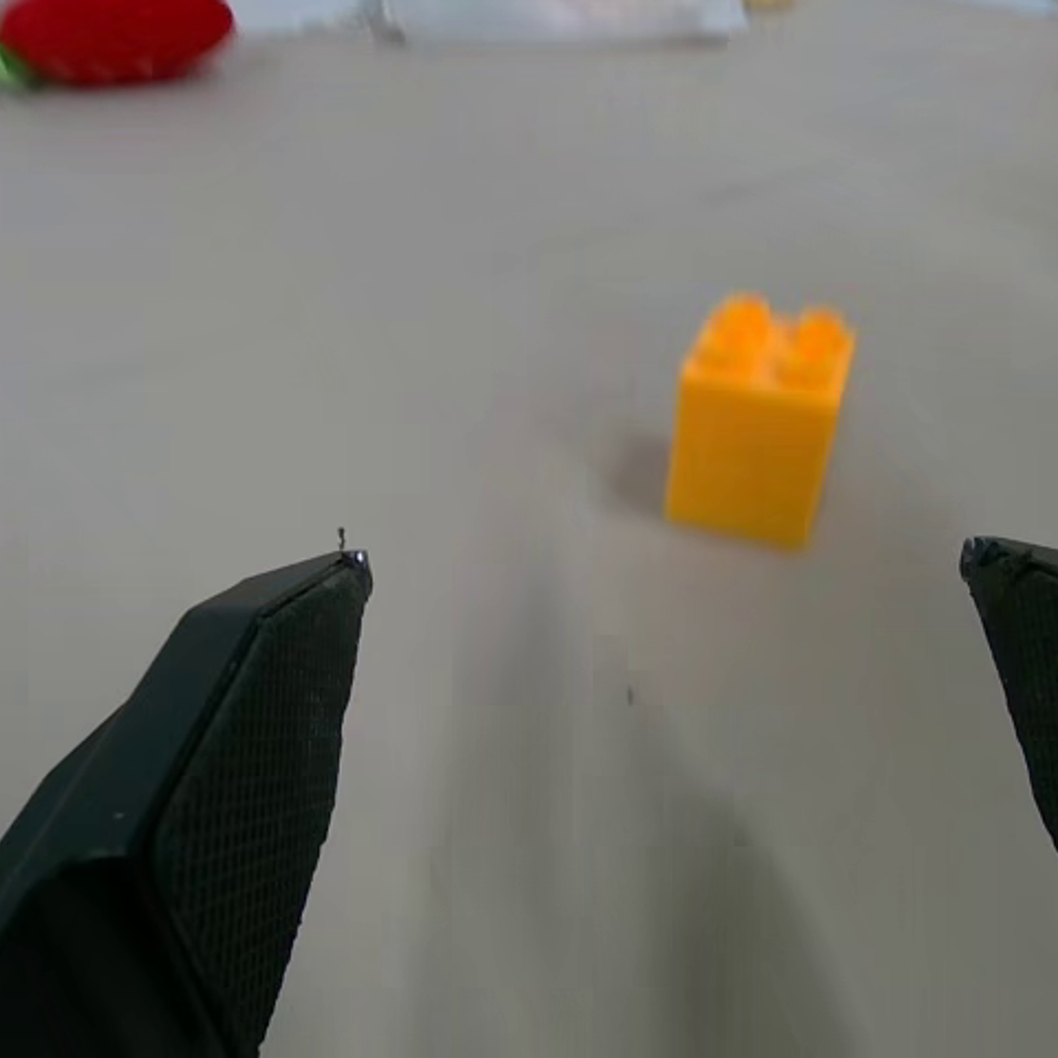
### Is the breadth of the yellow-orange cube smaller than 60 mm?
yes

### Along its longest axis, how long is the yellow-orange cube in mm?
48

